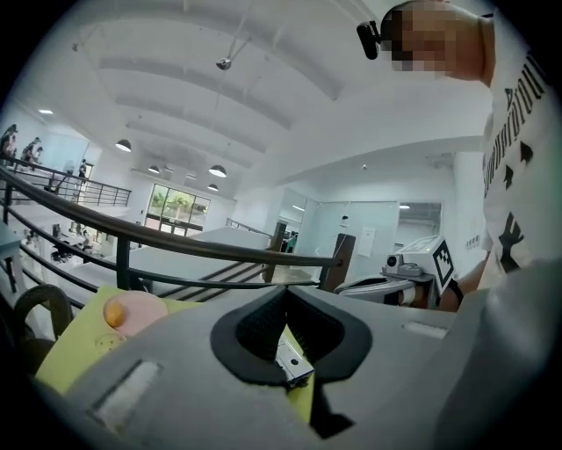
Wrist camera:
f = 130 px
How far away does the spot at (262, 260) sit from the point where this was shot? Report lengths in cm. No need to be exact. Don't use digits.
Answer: Seventy-nine centimetres
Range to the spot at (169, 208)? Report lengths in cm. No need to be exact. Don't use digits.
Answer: Five hundred fifty-seven centimetres
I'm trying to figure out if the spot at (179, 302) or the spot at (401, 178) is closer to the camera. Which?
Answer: The spot at (179, 302)
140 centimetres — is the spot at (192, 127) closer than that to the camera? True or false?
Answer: False
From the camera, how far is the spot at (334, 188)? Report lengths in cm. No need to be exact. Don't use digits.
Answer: Three hundred ninety-four centimetres
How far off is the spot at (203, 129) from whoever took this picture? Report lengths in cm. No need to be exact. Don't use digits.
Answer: Three hundred forty-seven centimetres
